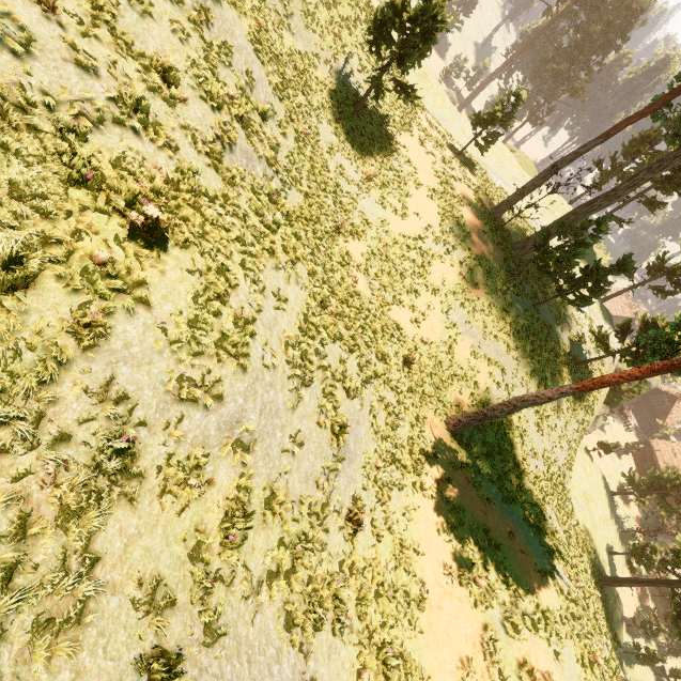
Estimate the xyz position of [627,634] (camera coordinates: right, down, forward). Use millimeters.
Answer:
(30763, 31570, 36698)

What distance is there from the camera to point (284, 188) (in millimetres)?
12685

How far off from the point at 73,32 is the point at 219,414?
25.0 feet

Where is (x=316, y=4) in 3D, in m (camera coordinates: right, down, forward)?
(-1.33, -19.08, 19.43)

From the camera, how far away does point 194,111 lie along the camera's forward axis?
8.70m

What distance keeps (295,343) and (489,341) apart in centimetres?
1576

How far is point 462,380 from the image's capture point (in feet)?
62.9

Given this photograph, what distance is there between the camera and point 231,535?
6.01 m

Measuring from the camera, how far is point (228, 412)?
6.48 m

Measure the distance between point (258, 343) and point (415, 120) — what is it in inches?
1053

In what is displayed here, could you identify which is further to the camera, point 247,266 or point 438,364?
point 438,364

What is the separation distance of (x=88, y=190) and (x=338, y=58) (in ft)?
72.5

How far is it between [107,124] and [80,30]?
1940mm

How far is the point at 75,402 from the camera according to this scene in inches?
175

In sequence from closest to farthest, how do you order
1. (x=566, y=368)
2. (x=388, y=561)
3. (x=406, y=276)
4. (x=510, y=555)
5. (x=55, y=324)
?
(x=55, y=324)
(x=388, y=561)
(x=510, y=555)
(x=406, y=276)
(x=566, y=368)

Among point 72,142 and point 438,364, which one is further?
point 438,364

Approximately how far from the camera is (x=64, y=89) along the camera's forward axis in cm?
577

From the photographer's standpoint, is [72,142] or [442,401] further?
[442,401]

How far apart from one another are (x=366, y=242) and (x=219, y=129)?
10.2 metres

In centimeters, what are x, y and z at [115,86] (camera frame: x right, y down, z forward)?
(-445, -504, 678)

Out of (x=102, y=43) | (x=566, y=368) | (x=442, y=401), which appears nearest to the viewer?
(x=102, y=43)

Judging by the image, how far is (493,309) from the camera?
21.7 metres

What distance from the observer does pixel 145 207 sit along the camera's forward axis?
5.47 meters
